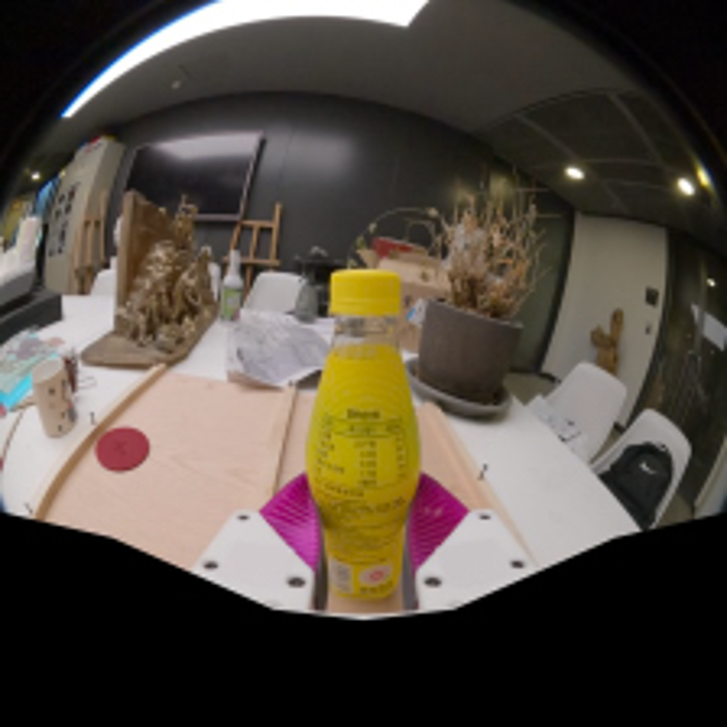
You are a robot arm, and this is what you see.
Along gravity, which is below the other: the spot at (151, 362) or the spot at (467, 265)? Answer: spot at (151, 362)
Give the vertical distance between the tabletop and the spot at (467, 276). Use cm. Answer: 26.5
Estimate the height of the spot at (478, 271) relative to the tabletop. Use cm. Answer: 28.4
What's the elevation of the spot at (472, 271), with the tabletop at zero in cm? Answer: 28.0
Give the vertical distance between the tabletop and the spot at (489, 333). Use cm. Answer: 17.4
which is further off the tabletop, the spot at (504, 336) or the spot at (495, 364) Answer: spot at (504, 336)
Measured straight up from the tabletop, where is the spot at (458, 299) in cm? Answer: 21.3
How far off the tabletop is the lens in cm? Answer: 24.3
